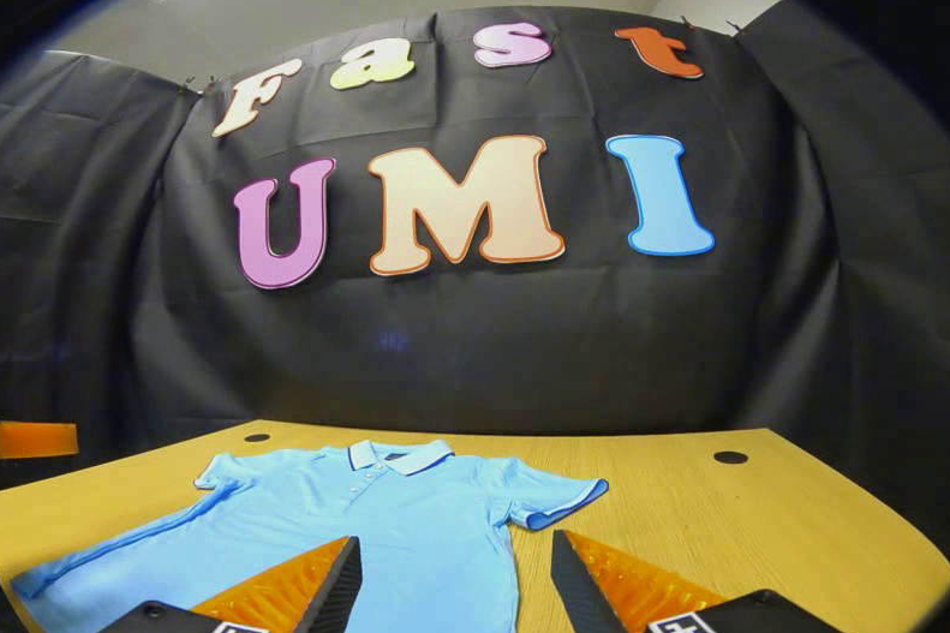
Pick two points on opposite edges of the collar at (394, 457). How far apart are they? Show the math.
True span: about 14.7 cm
Endpoints: (348, 457), (443, 457)
Apparent span = 443 - 348 = 95 px
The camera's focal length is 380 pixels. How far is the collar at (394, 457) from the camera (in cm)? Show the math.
Depth = focal length * true span / apparent span = 380 * 14.7 / 95 = 58.8 cm
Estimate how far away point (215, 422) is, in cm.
83.7
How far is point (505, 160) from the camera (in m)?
0.620
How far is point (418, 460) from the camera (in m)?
0.553
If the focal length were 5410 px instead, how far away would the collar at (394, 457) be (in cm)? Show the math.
Depth = focal length * true span / apparent span = 5410 * 14.7 / 95 = 837.1 cm
